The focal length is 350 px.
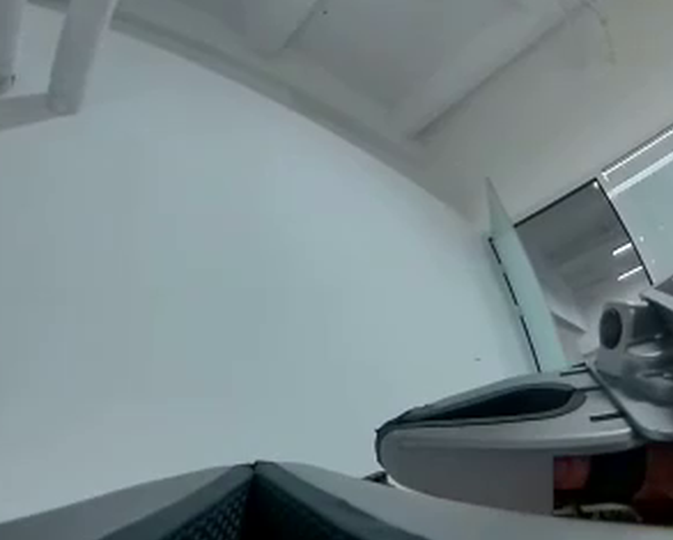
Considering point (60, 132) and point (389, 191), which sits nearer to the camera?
point (60, 132)

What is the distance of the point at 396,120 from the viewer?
9.159 feet

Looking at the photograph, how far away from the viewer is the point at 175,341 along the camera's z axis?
0.64m

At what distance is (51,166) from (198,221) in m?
0.38

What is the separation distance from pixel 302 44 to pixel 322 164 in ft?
4.20

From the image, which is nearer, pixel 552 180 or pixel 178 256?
pixel 178 256

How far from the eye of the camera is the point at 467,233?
7.618ft

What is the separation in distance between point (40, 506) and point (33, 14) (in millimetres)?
1375

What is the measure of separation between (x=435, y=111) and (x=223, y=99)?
2168 millimetres

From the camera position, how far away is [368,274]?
1.25 m

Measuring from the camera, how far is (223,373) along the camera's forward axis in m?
0.69

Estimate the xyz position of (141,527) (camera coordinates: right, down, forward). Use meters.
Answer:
(-0.038, 0.054, 0.053)

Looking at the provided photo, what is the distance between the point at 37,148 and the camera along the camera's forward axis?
0.58m

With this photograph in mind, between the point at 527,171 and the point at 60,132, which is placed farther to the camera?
the point at 527,171

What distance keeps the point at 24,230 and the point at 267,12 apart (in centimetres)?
197.1

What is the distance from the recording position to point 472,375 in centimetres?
148.6

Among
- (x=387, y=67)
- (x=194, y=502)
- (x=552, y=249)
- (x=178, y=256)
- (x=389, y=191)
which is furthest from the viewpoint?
(x=552, y=249)

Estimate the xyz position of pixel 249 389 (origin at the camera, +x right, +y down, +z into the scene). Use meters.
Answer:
(-0.185, 0.263, 0.711)

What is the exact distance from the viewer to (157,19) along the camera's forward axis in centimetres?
138.1

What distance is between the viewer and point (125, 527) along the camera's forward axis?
0.05m

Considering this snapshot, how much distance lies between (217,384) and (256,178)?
66.8 centimetres

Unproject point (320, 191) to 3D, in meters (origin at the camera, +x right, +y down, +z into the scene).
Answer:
(-0.055, -0.293, 1.286)

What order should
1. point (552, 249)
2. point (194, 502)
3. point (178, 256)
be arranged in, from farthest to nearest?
point (552, 249), point (178, 256), point (194, 502)
